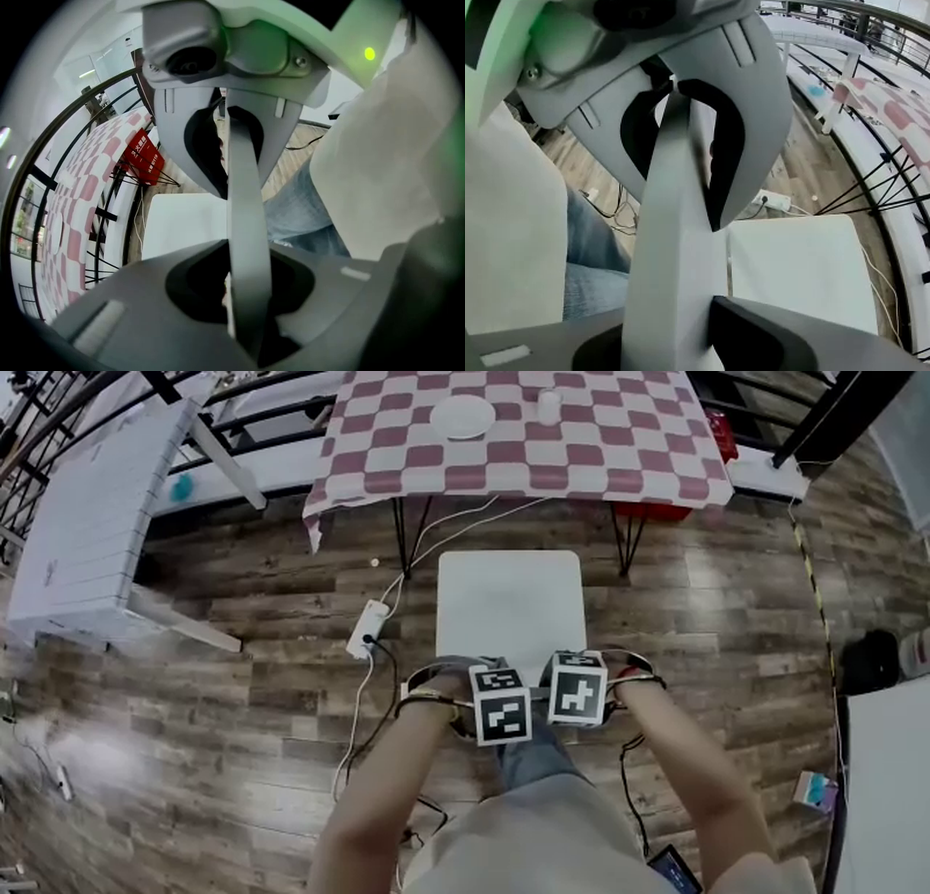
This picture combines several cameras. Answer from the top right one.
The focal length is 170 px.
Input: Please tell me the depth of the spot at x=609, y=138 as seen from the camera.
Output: 3.0 inches.
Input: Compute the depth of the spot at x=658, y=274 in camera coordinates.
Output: 2.2 inches.
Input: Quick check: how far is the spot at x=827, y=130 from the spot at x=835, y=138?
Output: 3.8 inches.
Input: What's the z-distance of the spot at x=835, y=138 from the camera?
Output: 45.9 inches.
